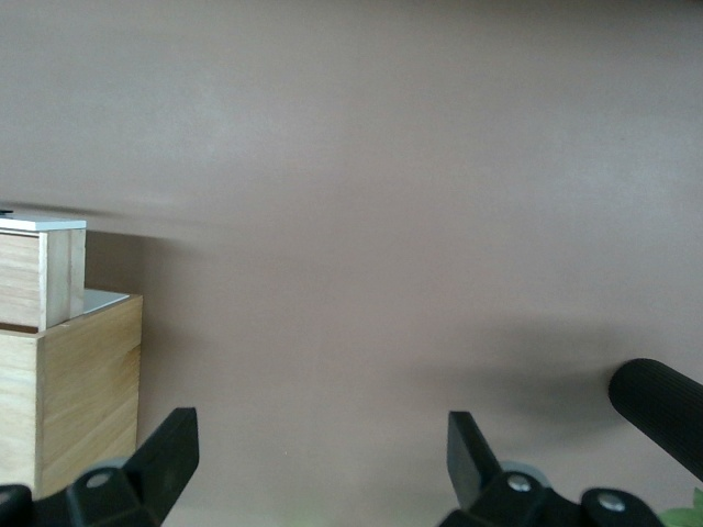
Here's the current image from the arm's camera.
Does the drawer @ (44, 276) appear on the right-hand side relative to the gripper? No
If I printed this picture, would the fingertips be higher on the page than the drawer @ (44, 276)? No
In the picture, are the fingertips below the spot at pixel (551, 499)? No
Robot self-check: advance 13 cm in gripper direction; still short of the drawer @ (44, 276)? Yes
